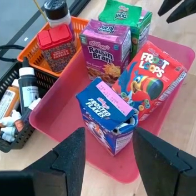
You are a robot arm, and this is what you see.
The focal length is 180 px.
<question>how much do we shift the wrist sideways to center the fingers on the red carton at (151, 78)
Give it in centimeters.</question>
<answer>right: 8.2cm</answer>
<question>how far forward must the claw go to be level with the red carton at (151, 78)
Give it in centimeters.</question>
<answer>17.4cm</answer>
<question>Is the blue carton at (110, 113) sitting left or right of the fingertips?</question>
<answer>right</answer>
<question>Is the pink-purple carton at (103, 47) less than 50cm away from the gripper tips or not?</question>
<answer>yes</answer>
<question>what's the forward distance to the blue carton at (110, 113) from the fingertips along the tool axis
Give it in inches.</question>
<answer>3.9in</answer>
